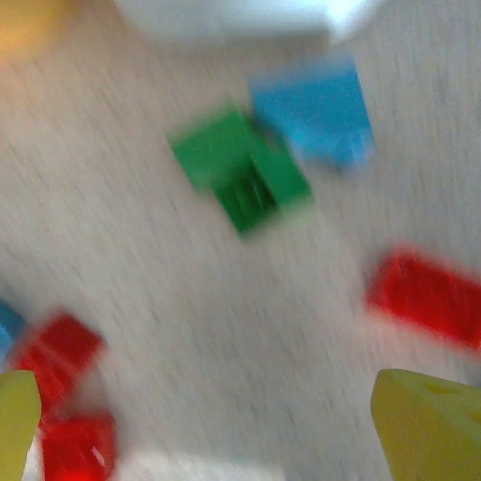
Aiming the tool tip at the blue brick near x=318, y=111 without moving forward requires 51 mm right and 48 mm up.
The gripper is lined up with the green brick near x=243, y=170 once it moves 19 mm right and 20 mm up.
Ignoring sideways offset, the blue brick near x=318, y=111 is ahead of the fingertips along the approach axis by 114 mm.
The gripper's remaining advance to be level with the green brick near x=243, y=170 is 117 mm.
